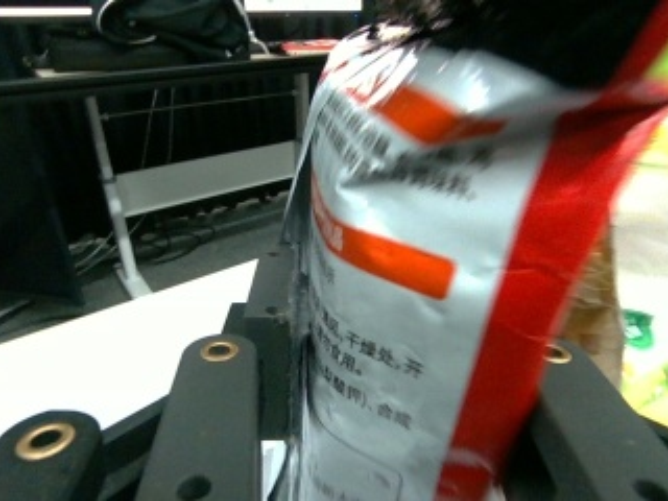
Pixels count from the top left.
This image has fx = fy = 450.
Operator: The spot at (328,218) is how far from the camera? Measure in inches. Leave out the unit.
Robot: 3
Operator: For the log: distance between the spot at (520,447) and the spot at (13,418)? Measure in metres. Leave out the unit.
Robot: 0.28
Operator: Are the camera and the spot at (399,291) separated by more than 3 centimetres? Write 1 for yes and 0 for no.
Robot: 1
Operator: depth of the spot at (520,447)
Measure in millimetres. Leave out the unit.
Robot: 70
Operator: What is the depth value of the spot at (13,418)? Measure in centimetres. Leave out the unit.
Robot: 25
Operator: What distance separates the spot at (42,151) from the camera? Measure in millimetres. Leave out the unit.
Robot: 1112
